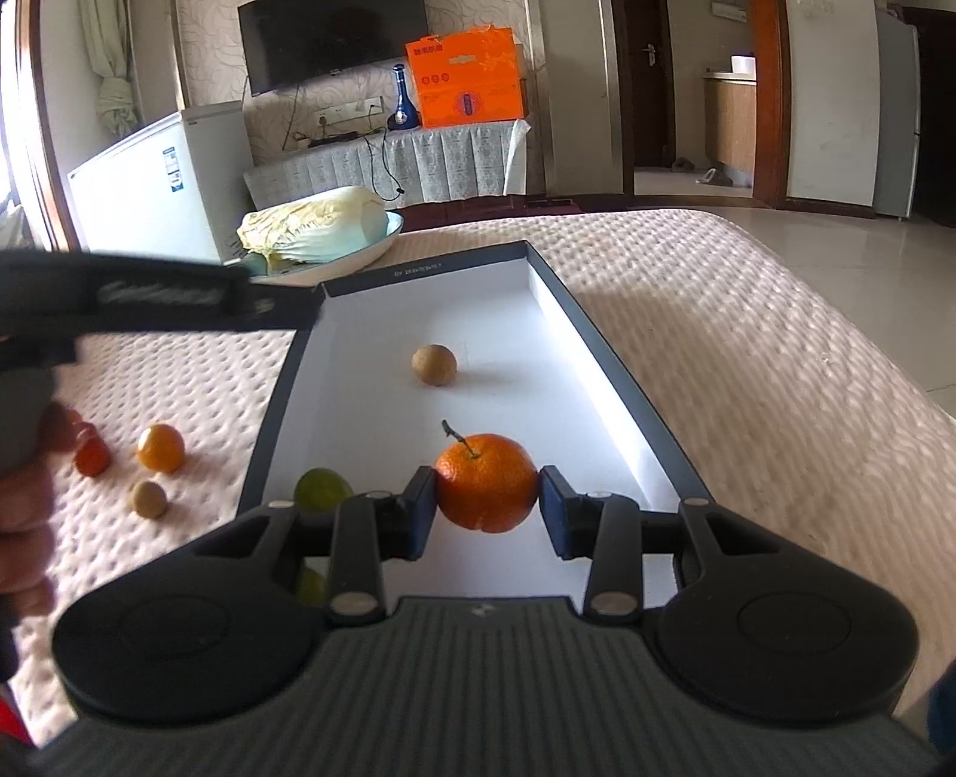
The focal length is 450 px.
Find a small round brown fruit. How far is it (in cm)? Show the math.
Pixel: (433, 363)
Endpoints: (411, 365), (456, 365)
Size in pixels = 456 − 411 = 45 px
Physical size ≈ 2.7 cm
Distance from the camera = focal length × physical size ÷ size in pixels = 450 × 2.7 ÷ 45 = 27.0 cm
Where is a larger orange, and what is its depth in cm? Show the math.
Pixel: (486, 473)
Endpoints: (486, 434), (486, 531)
Size in pixels = 531 − 434 = 97 px
Physical size ≈ 2.9 cm
Distance from the camera = focal length × physical size ÷ size in pixels = 450 × 2.9 ÷ 97 = 13.5 cm
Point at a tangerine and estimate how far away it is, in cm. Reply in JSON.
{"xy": [161, 449], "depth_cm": 21.6}
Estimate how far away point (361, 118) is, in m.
1.819
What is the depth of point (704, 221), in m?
0.478
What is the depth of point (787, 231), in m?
1.786
